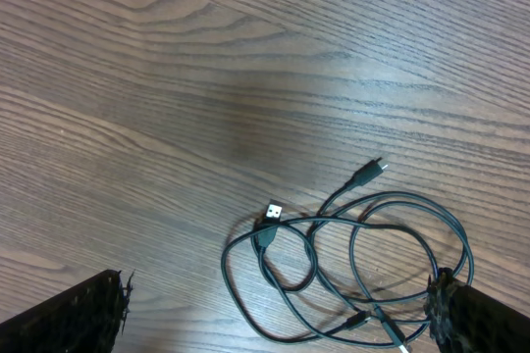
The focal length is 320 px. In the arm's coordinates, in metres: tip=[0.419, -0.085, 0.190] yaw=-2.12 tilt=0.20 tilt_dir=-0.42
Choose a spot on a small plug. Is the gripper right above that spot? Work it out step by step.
Small plug: at (265, 236)
Where the gripper would land: (285, 159)
Error right in the image: about -0.018 m
Error up in the image: about -0.072 m
Image right, in the arm's axes = (cos(yaw), sin(yaw)) = (cos(-2.12), sin(-2.12)) = (-0.522, -0.853)
Image up, in the arm's axes = (-sin(yaw), cos(yaw)) = (0.853, -0.522)
Move = error right * image right + error up * image up = -0.018 * (-0.522, -0.853) + (-0.072) * (0.853, -0.522) = (-0.052, 0.053) m
Goal = tip + move = (0.419, -0.085) + (-0.052, 0.053) = (0.367, -0.032) m
Distance to move = sqrt((-0.052)^2 + 0.053^2) = 0.074 m
Lined up (within 0.02 m)? 0.074 >= 0.02, so no
